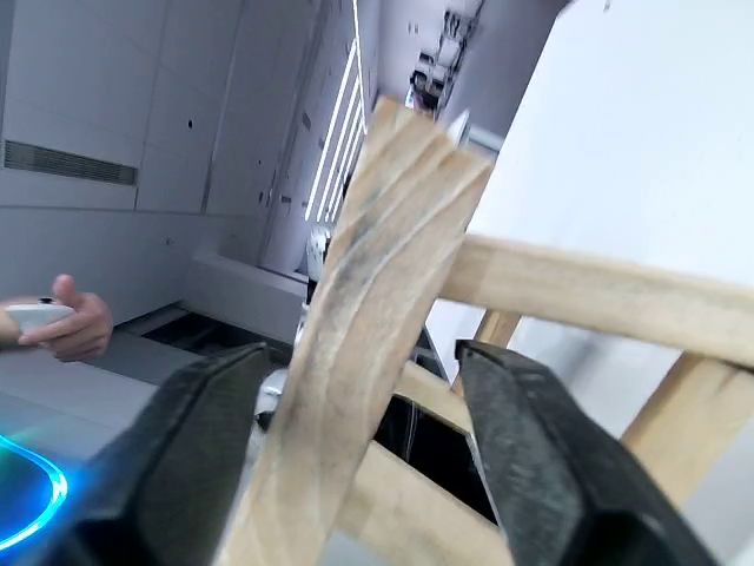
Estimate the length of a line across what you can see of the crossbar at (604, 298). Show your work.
True size ≈ 2.1 cm
Edges: (597, 331), (613, 259)
Size in the image = √((613 - 597)² + (331 - 259)²) = 74 px
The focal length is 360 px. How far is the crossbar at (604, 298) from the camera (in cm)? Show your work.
Depth = focal length · true size / size in the image = 360 · 2.1 / 74 = 10.2 cm
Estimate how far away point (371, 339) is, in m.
0.096
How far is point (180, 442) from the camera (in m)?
0.060
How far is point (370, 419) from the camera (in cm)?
9.7
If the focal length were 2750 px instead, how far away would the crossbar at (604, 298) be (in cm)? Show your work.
Depth = focal length · true size / size in the image = 2750 · 2.1 / 74 = 78.0 cm
